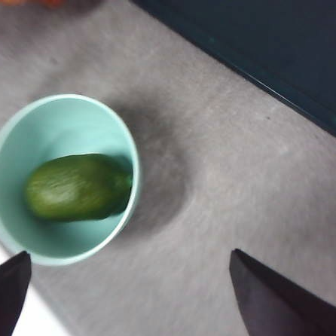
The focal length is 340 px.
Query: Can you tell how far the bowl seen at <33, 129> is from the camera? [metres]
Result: 0.270 m
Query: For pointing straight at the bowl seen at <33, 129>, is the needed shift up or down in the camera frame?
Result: up
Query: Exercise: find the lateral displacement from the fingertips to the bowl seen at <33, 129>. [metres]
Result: 0.077 m left
